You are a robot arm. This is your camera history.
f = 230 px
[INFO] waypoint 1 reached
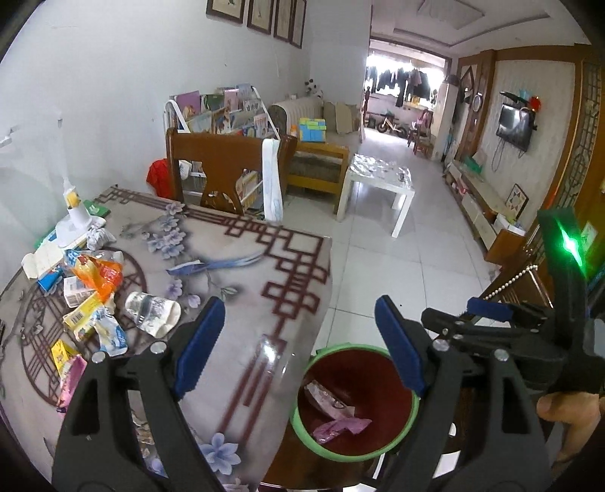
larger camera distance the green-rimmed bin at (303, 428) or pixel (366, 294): pixel (366, 294)
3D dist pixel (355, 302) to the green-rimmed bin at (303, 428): 1.08 m
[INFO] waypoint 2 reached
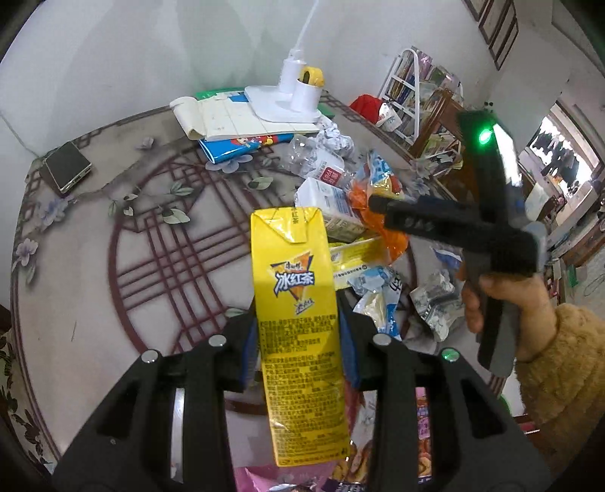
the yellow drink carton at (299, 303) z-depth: 0.10 m
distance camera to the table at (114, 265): 0.21 m
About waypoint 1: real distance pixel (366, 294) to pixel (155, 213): 1.21 m
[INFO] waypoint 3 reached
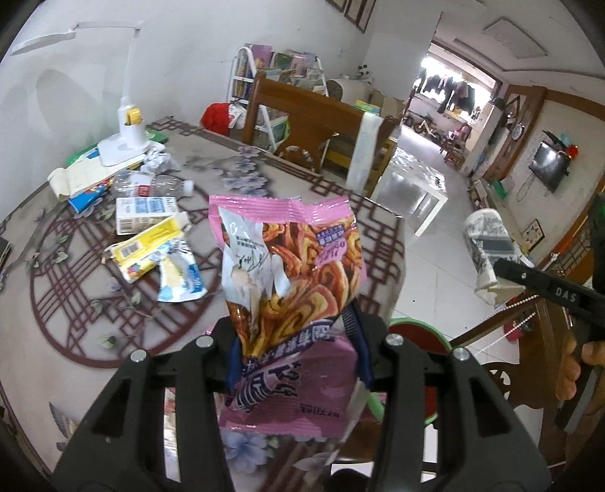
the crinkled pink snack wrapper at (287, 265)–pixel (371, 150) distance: 0.51 m
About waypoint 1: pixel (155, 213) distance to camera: 0.58 m
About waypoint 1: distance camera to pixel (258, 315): 0.38 m
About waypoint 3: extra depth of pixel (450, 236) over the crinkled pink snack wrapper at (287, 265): 1.87 m
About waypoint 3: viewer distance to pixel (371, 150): 0.52 m
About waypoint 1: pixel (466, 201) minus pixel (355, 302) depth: 0.92 m
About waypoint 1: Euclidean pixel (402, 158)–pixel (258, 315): 4.05 m
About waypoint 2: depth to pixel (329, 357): 0.10 m
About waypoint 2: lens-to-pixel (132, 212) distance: 0.25 m
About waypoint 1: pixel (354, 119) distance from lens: 2.88 m
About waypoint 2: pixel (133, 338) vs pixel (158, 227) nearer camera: pixel (133, 338)
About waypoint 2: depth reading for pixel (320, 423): 0.08 m
